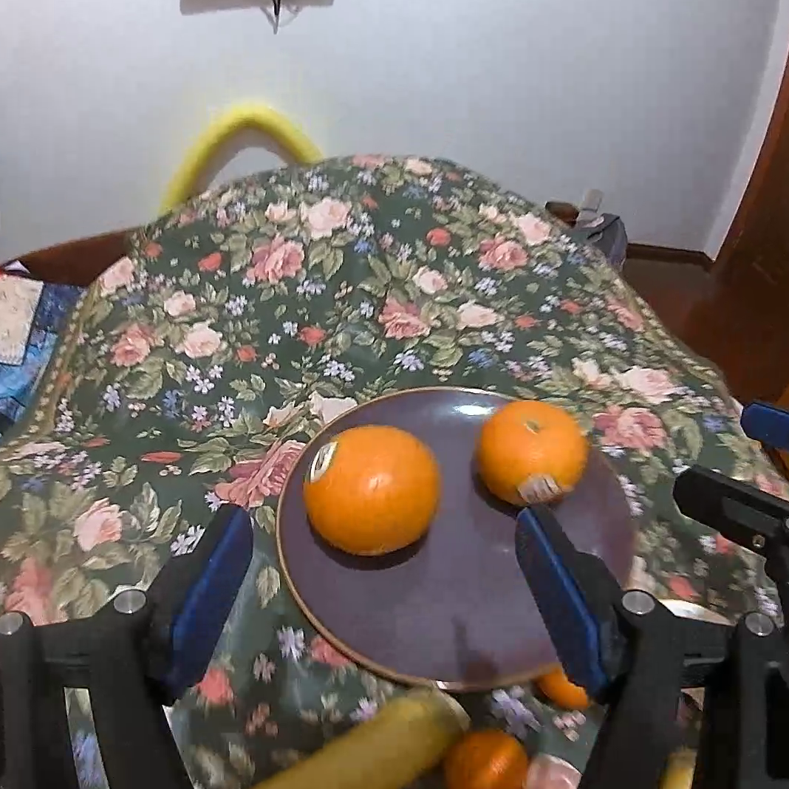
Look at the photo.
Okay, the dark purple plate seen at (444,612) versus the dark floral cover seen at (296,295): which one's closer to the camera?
Should be the dark purple plate.

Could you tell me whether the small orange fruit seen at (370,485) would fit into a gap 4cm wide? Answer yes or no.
No.

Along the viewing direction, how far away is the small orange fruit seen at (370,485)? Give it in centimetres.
About 20.0cm from the camera.

